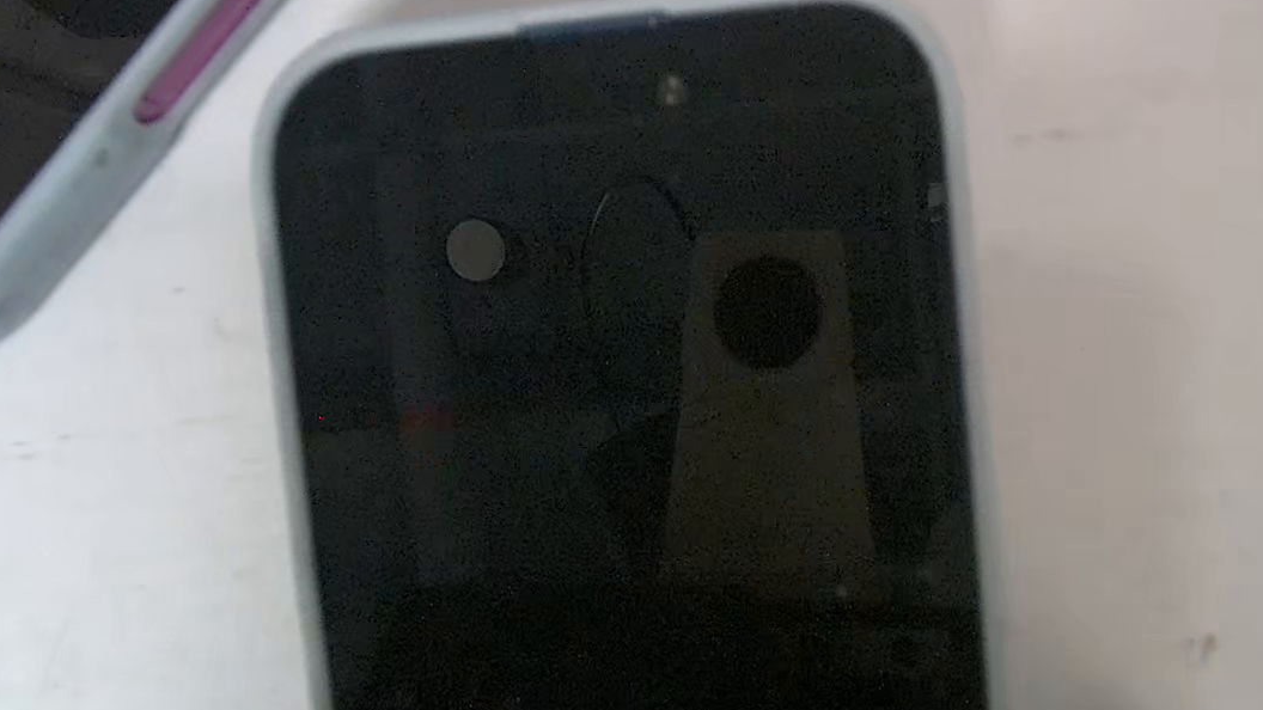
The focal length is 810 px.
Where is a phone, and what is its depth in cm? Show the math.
Pixel: (611, 227)
Edge pixels: (303, 576), (976, 527)
Apparent size = sqrt((976 - 303)**2 + (576 - 527)**2) = 675 px
Actual size ~ 7.1 cm
Distance from the camera = focal length * actual size / apparent size = 810 * 7.1 / 675 = 8.5 cm
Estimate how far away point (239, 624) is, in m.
0.092
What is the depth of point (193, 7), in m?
0.082
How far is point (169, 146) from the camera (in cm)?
8.8
